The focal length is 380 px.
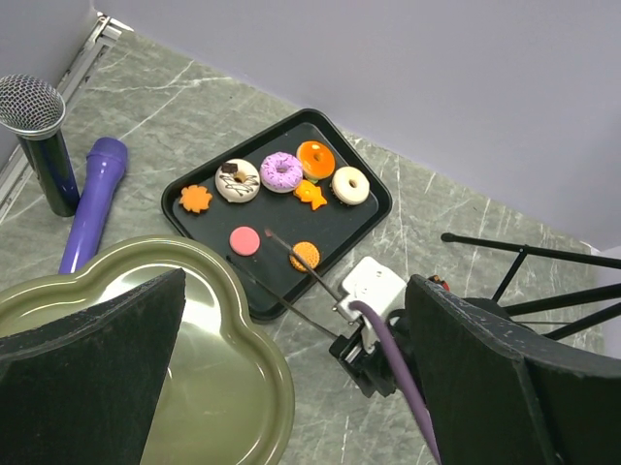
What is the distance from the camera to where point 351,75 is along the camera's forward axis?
63.1 centimetres

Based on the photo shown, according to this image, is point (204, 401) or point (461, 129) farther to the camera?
point (461, 129)

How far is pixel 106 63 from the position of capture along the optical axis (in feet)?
1.905

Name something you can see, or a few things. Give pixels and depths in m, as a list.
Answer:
- white donut (350,184): 0.663 m
- pink disc (245,240): 0.566 m
- orange donut (316,158): 0.641 m
- chocolate-drizzled donut (238,180): 0.591 m
- orange waffle cookie (304,256): 0.589 m
- black tray (362,224): 0.668 m

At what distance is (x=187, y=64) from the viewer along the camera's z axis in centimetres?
63.9

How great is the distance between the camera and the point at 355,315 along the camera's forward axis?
31.5cm

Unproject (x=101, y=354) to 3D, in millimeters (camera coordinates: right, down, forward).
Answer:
(-50, 29, 90)

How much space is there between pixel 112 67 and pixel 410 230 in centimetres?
57.0

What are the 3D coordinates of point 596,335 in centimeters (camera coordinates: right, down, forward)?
(62.9, 22.1, 82.2)

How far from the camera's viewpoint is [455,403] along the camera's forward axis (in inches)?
3.81

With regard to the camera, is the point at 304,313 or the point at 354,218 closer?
the point at 304,313

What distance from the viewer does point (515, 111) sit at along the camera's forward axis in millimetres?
633

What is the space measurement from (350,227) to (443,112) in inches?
10.21

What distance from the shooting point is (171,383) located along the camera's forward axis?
0.807 feet

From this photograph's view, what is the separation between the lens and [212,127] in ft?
2.019

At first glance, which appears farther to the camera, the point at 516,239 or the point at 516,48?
the point at 516,239

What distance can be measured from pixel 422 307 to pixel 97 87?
61.2 cm

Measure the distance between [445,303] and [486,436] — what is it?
0.037 metres
